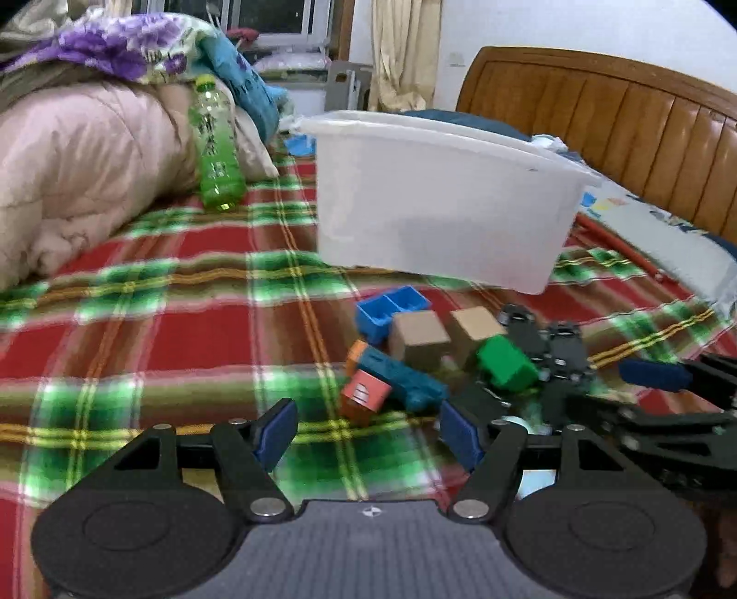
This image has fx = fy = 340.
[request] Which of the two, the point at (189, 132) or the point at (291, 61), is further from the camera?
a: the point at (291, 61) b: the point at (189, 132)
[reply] a
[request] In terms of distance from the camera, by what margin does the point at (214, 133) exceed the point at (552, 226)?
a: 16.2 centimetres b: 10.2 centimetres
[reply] b
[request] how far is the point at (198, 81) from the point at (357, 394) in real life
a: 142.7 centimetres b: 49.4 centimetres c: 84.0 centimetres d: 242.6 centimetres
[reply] b
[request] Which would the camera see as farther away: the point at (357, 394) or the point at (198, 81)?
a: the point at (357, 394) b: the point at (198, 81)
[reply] b
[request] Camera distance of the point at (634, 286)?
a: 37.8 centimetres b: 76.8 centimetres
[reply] a
